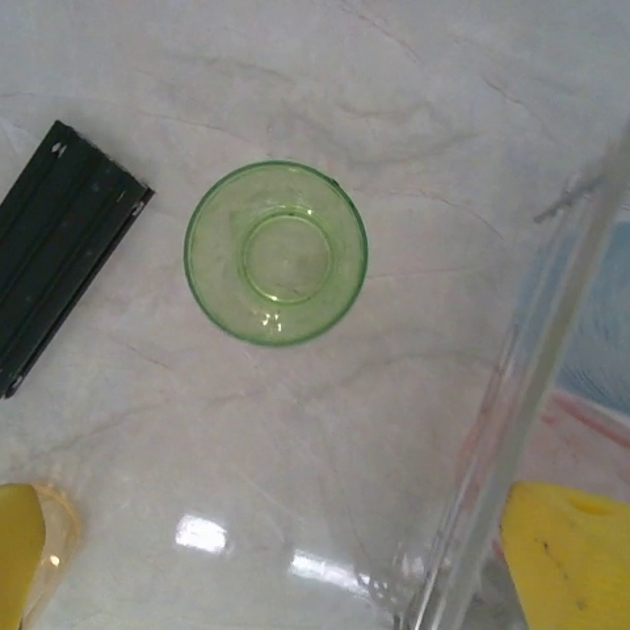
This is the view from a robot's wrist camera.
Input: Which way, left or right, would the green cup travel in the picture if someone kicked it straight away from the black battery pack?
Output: right
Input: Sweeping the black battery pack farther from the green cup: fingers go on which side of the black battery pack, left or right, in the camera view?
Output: right
